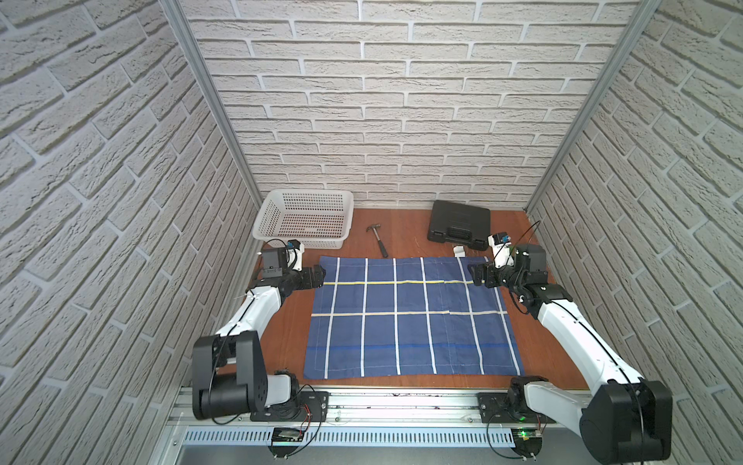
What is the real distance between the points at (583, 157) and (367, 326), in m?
0.918
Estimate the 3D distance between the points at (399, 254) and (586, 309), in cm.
65.4
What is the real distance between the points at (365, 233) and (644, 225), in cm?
85.8
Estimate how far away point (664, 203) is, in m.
0.666
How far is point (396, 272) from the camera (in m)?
1.027
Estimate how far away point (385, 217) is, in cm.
120.5
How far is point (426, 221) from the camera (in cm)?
118.3
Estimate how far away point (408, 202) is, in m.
1.253
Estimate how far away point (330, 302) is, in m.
0.951
